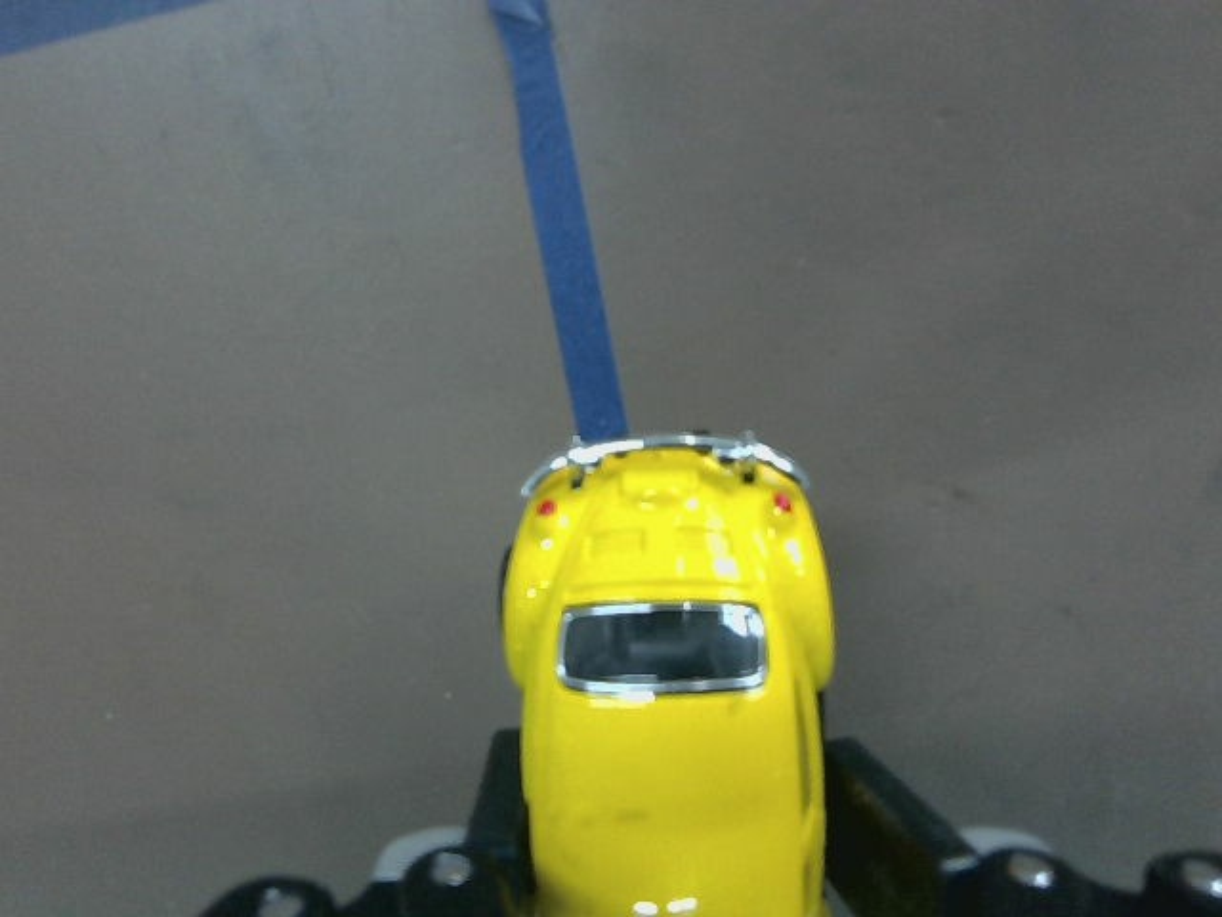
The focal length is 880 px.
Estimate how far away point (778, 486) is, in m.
0.127
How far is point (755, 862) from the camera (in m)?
0.110
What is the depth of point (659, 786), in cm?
10.9
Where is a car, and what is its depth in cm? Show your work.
Position in the image: (669, 629)
Edge pixels: (512, 675), (829, 675)
Size in pixels = 829 − 512 = 317 px
True size ≈ 4.4 cm
Depth = focal length × true size / size in pixels = 880 × 4.4 / 317 = 12.2 cm
